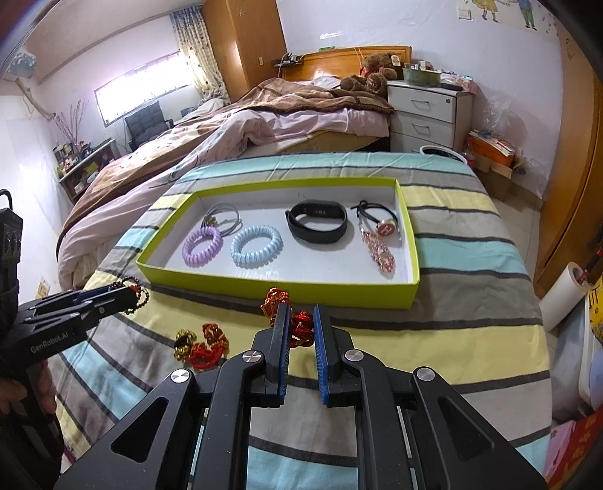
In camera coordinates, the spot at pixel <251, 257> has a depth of 22.3 cm.
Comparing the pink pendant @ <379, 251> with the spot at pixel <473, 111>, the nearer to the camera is the pink pendant @ <379, 251>.
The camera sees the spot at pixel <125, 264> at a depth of 26.8 cm.
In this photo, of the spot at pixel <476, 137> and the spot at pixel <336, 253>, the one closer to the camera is the spot at pixel <336, 253>.
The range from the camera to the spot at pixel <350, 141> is 103.6 cm.
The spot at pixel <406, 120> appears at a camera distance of 99.5 cm.
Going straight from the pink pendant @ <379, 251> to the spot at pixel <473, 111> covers 145.5 cm.
